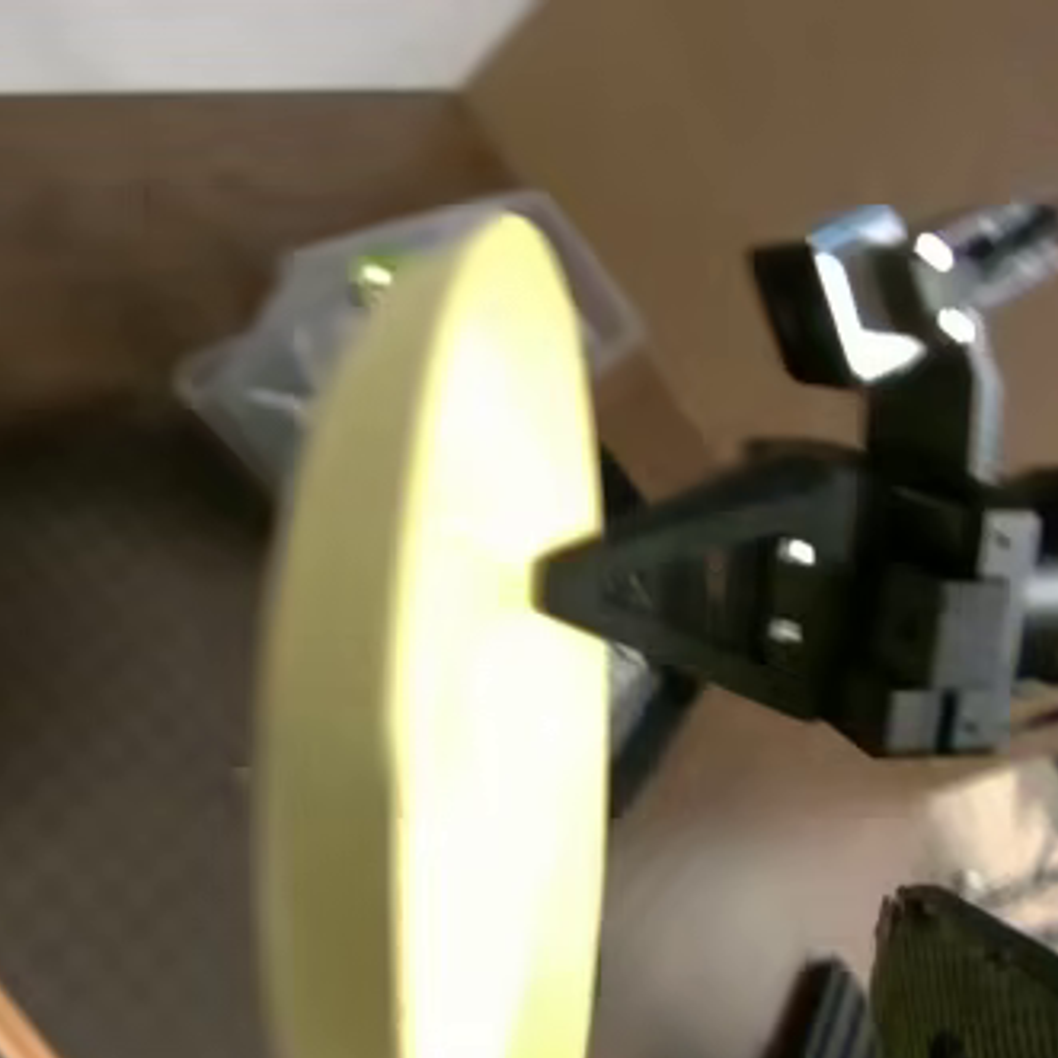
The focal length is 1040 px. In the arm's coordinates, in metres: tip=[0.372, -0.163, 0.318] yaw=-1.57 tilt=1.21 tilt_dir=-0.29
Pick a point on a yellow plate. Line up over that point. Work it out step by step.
Yellow plate: pixel (378, 618)
Going straight down, the gripper lands: left of the picture
Error right in the picture ≈ 0.004 m
Error up in the picture ≈ 0.044 m
Picture right, in the arm's axes = (cos(yaw), sin(yaw)) = (cos(-1.57), sin(-1.57)) = (0.001, -1.000)
Picture up, in the arm's axes = (-sin(yaw), cos(yaw)) = (1.000, 0.001)
Move = error right * picture right + error up * picture up = 0.004 * (0.001, -1.000) + 0.044 * (1.000, 0.001) = (0.044, -0.004) m
Target = tip + move = (0.372, -0.163) + (0.044, -0.004) = (0.416, -0.167) m
Length of the move = sqrt(0.044^2 + (-0.004)^2) = 0.044 m
Already lined up (within 0.02 m)? 0.044 >= 0.02, so no
